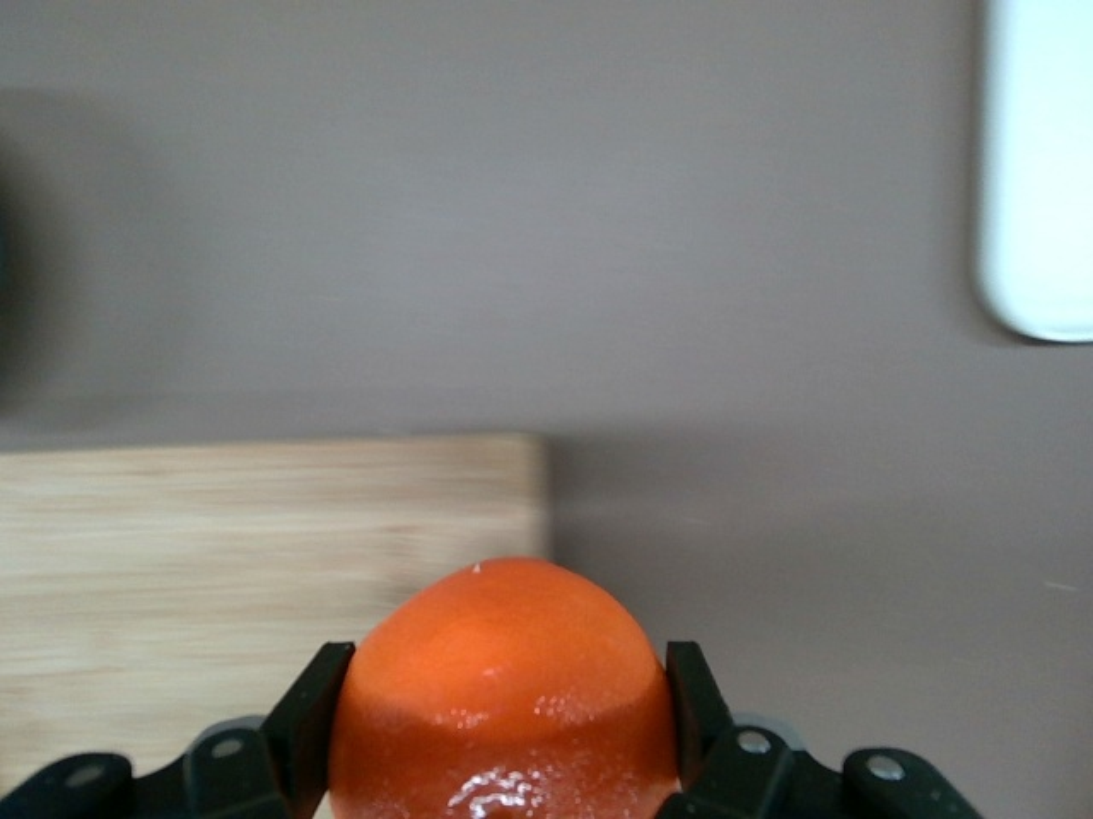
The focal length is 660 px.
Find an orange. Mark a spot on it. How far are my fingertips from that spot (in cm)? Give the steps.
Where the fingertips would meet: at (510, 666), depth ≈ 16.4 cm
Orange: at (506, 695), depth ≈ 12.3 cm
Ahead = object depth - fingertip depth = 12.3 - 16.4 = -4.1 cm
Right of the fingertips ≈ 0.2 cm
Down from the fingertips ≈ -1.0 cm
Straight-line distance = √(ahead² + right² + down²) = √((-4.1)² + 0.2² + (-1.0)²) = 4.2 cm
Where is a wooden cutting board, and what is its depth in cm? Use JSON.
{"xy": [176, 579], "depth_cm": 26.2}
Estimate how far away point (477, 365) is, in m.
0.276
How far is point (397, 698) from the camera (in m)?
0.126
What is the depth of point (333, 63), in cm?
26.0
